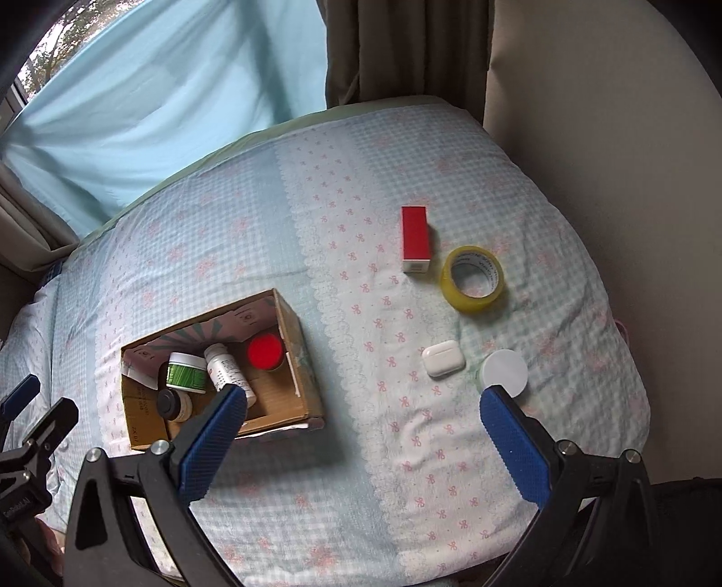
<question>How much distance separates the camera from the blue-and-pink checked cover at (361, 474)?
(A) 13.1 inches
(B) 25.9 inches</question>
<answer>A</answer>
<question>Give me the range from the camera to the yellow tape roll at (473, 279).
(A) 8.8 inches
(B) 16.3 inches</question>
<answer>B</answer>
<question>Where along the depth axis is the white earbud case at (444, 359), counting from the camera?
(A) 14.5 inches
(B) 27.7 inches</question>
<answer>A</answer>
<question>How far does the camera sit from the red box at (415, 237)?
(A) 16.1 inches
(B) 33.6 inches</question>
<answer>A</answer>
<question>Checking: how far is the dark-lidded jar at (173, 405) from my camera right now?
(A) 28.5 inches
(B) 13.4 inches
(C) 6.3 inches
(D) 2.9 inches</question>
<answer>B</answer>
<question>How much is the distance from the red box at (415, 237) to the green-labelled white jar at (185, 372)?
(A) 16.0 inches
(B) 26.0 inches
(C) 9.9 inches</question>
<answer>A</answer>
